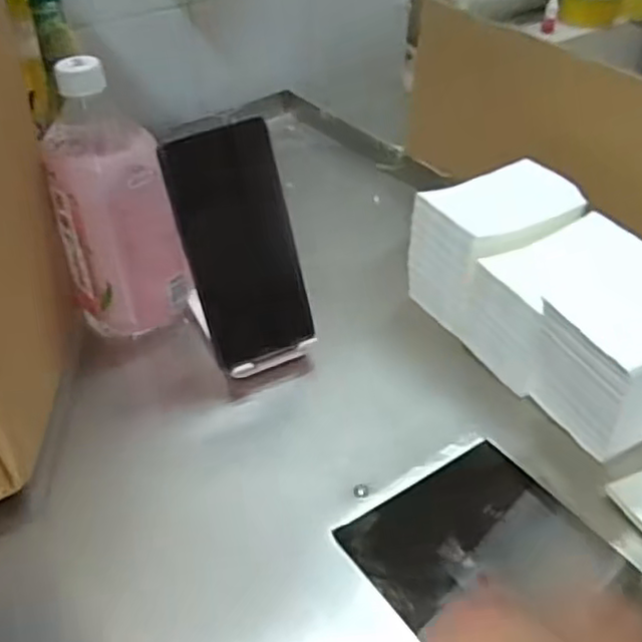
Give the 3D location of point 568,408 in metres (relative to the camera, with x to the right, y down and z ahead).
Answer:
(0.156, 0.056, 0.447)

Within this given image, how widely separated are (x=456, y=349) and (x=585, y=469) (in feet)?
0.422

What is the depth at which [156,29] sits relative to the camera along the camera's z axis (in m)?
0.723

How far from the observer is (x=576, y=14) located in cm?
112.1

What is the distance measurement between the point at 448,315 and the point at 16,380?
0.310 metres

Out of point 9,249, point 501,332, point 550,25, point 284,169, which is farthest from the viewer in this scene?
point 550,25

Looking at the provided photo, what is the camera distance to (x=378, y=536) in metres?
0.519

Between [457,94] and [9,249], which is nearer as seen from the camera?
[9,249]

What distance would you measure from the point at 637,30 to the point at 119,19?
0.883 meters

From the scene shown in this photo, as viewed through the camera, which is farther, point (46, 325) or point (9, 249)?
point (46, 325)

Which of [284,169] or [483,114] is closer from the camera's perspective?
[483,114]

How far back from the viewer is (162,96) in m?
0.755

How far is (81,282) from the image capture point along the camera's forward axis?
20.67 inches

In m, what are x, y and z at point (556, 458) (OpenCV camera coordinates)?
(0.147, 0.087, 0.441)

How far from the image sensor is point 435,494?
0.534 m

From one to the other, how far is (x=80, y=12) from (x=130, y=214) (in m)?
0.314

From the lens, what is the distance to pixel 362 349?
534 millimetres

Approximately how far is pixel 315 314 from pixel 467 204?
0.145 m

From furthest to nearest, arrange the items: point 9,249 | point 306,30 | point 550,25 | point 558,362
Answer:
point 550,25 → point 306,30 → point 558,362 → point 9,249

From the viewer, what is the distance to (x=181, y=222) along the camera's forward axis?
0.452 m

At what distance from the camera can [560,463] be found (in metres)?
0.438

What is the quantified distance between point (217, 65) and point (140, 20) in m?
0.098

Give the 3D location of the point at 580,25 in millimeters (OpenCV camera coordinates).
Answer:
(405, -463, 1128)
